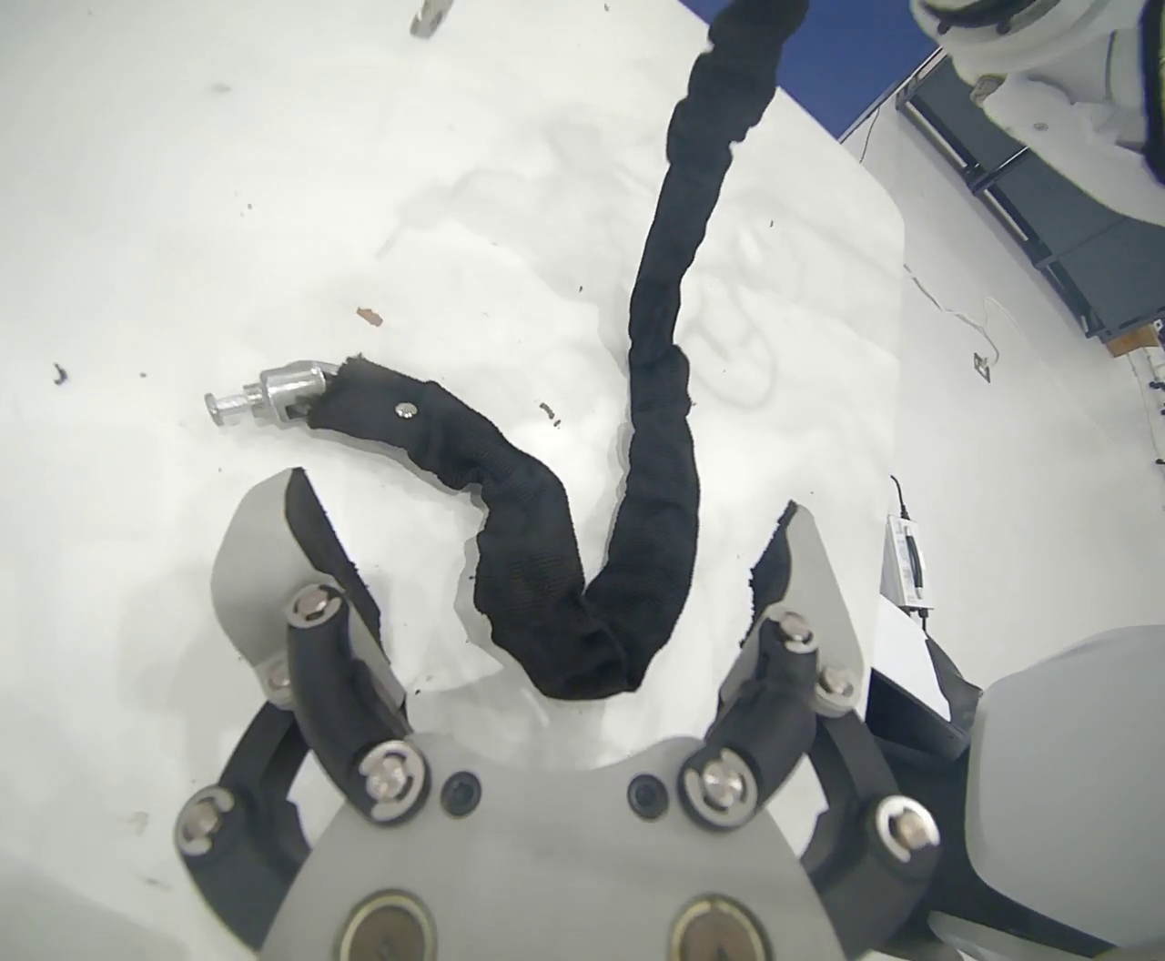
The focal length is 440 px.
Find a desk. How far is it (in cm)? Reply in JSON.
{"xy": [180, 180], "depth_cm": 15.7}
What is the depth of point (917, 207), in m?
2.260
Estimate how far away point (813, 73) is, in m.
0.722
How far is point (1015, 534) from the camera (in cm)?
156.7
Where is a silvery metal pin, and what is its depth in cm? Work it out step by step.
Pixel: (262, 396)
Edges: (211, 415), (327, 381)
Apparent size = √((327 - 211)² + (415 - 381)²) = 121 px
Physical size ≈ 3.8 cm
Distance = focal length · physical size / apparent size = 440 · 3.8 / 121 = 13.8 cm
